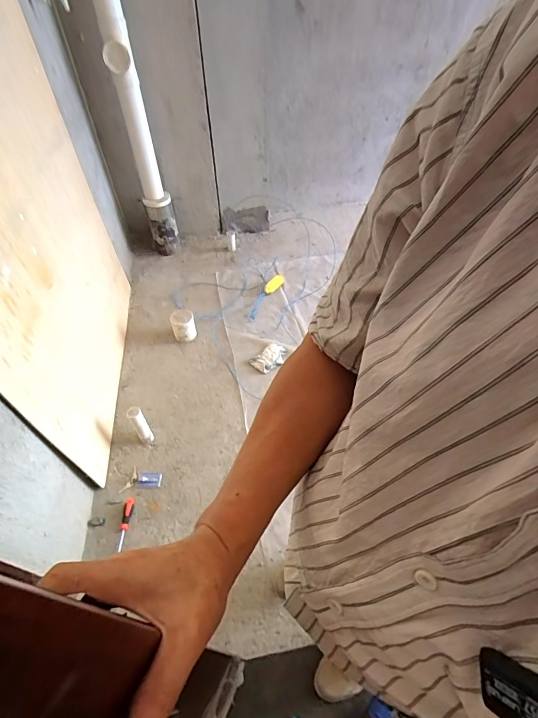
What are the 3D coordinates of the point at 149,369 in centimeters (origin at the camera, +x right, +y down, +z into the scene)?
(-57.4, 5.2, 174.7)

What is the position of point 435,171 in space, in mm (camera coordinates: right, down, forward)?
(96, -108, 210)

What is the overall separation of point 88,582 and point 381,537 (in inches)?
7.59

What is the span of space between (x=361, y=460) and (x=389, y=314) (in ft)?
0.314

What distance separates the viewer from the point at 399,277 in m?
0.218

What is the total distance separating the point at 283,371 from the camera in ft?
1.186

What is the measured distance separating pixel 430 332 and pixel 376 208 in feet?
0.322

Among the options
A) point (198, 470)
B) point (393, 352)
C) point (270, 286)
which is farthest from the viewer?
point (270, 286)

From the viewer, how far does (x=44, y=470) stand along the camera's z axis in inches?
41.55

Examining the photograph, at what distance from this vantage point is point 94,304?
1.596 m

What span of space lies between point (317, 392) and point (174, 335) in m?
1.591

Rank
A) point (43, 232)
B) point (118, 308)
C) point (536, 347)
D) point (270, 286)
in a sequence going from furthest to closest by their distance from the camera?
point (270, 286)
point (118, 308)
point (43, 232)
point (536, 347)

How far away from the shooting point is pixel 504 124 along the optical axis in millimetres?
171

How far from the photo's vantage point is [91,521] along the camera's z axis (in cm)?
130.1

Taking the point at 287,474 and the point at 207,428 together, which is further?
the point at 207,428

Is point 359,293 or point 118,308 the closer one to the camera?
point 359,293

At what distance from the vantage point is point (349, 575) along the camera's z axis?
26.3 centimetres

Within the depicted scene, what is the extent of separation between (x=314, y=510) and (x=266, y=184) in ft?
7.617

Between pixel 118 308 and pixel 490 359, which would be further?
pixel 118 308

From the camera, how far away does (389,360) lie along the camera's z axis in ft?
0.725

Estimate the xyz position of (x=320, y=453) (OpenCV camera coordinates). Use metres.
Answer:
(0.048, 0.089, 0.341)

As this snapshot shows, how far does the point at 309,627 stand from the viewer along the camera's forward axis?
357 millimetres

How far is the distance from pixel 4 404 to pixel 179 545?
88.0cm
